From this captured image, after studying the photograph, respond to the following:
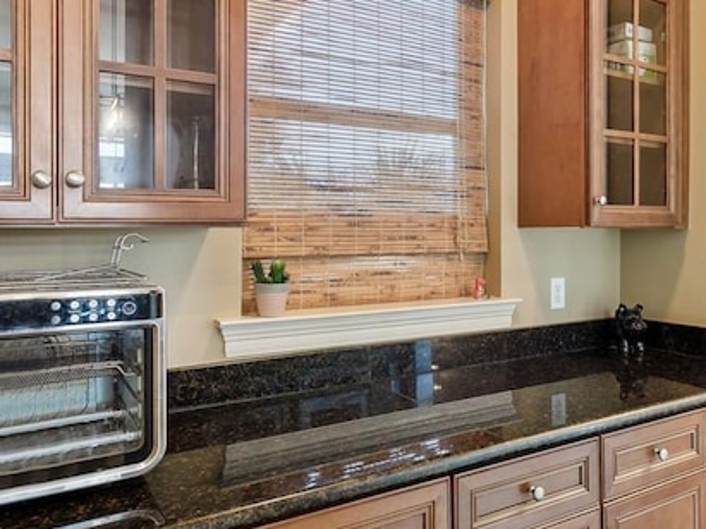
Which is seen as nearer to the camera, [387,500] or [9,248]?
[387,500]

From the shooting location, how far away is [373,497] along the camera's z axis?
4.02 feet

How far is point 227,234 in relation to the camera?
1746 millimetres

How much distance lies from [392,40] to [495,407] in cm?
126

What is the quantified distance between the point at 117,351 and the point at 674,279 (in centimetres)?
197

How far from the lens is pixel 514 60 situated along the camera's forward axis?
85.0 inches

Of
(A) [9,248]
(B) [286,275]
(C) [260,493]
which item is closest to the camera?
(C) [260,493]

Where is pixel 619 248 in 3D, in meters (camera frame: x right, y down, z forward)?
(1.13, -0.07, 2.46)

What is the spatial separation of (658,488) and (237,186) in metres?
1.35

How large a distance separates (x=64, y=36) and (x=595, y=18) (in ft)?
5.12

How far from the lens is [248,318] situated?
177 centimetres

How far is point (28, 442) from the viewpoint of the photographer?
1.14 m

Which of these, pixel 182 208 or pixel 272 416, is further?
pixel 272 416

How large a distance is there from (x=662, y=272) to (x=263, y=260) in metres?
1.54

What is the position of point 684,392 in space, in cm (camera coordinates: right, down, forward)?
(96, 37, 168)

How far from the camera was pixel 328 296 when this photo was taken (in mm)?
2005

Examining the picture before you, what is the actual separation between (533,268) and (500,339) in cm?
31

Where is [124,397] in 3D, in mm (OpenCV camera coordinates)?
(-423, 246, 1227)

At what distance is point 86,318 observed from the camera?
1.10m

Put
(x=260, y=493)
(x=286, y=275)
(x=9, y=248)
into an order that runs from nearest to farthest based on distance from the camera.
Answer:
(x=260, y=493) → (x=9, y=248) → (x=286, y=275)

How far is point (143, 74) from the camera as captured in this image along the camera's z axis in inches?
51.7

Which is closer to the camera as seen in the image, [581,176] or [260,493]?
[260,493]

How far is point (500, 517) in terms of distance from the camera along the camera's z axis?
138 centimetres
